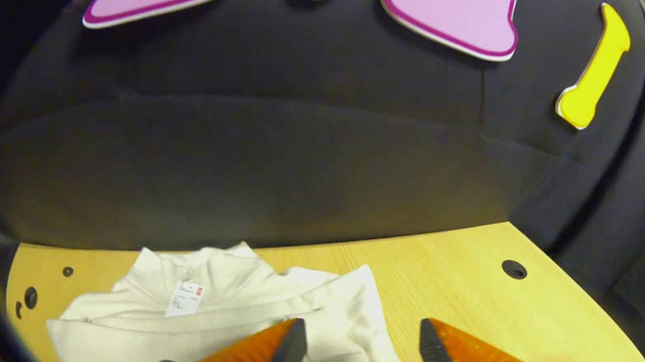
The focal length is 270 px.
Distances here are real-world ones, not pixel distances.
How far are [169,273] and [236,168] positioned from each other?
0.645 feet

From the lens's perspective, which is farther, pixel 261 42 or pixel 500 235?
pixel 500 235

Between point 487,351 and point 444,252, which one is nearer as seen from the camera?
point 487,351

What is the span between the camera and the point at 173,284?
267 millimetres

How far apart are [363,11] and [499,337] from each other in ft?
1.327

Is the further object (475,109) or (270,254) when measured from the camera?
(270,254)

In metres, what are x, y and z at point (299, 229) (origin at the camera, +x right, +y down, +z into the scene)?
(-0.029, 0.066, 0.312)

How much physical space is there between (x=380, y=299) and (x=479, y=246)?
238mm

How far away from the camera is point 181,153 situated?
191 millimetres

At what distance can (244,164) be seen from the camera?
21.8cm

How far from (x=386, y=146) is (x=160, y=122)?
0.642ft

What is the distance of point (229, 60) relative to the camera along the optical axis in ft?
0.489

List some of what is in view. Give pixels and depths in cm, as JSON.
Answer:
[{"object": "garment", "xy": [230, 309], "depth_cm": 25.3}, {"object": "small tag", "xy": [185, 297], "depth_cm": 25.7}]

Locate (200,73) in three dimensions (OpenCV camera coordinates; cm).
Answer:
(-8.5, -8.3, 15.0)

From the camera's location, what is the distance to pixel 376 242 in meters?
0.385

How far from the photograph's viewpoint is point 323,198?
0.275m

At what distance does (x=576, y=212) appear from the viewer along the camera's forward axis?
46.8 cm

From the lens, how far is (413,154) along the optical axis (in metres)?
0.251
